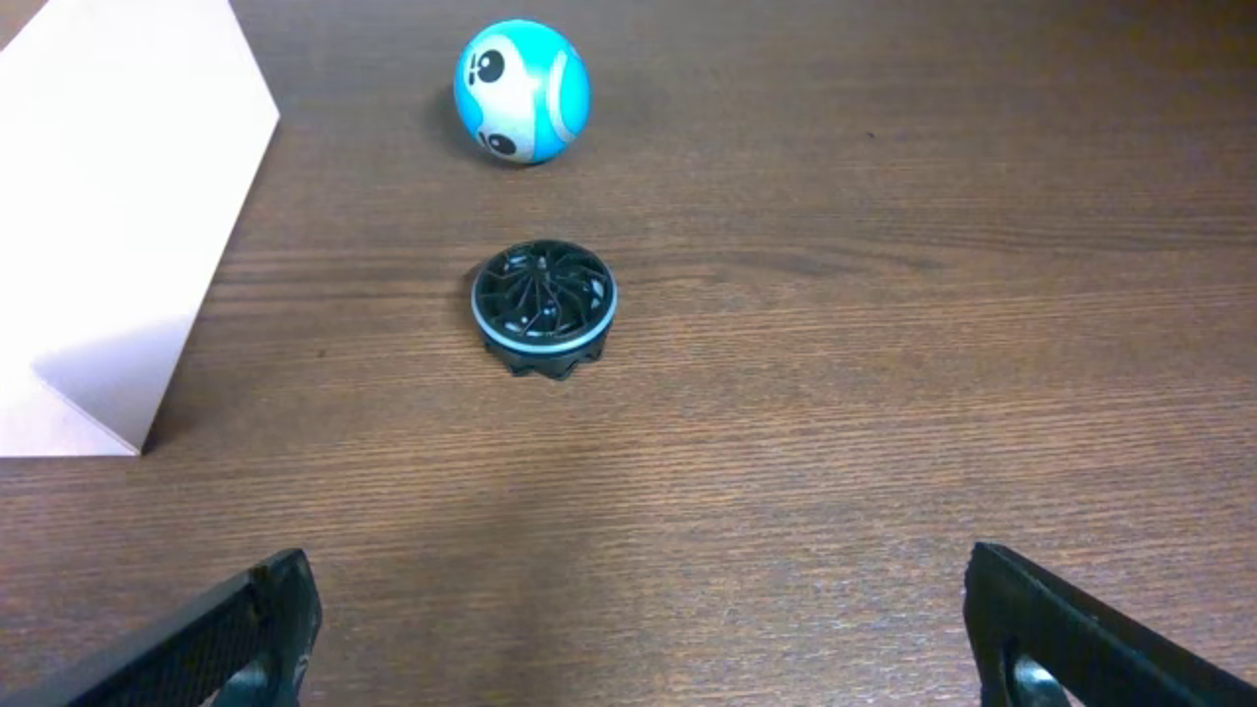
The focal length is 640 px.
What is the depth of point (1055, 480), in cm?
22.5
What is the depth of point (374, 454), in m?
0.220
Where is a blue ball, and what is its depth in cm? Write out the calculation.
Pixel: (521, 77)
Opposite edges: (454, 91), (588, 91)
Size in pixels = 588 - 454 = 134 px
Real size ≈ 5.8 cm
Depth = focal length × real size / size in pixels = 640 × 5.8 / 134 = 27.7 cm
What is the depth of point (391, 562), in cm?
20.0
